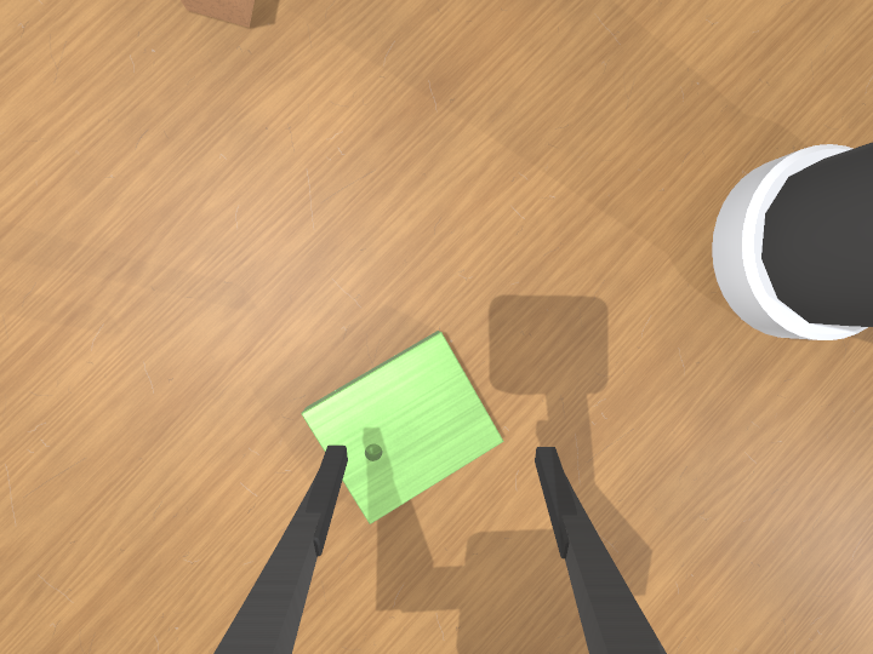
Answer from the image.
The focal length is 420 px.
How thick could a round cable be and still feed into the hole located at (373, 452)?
0.007 m
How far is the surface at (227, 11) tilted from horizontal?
90°
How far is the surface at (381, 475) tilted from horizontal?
0°
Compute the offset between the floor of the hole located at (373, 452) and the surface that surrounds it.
0.008 m
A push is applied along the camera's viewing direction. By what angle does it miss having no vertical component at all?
82°
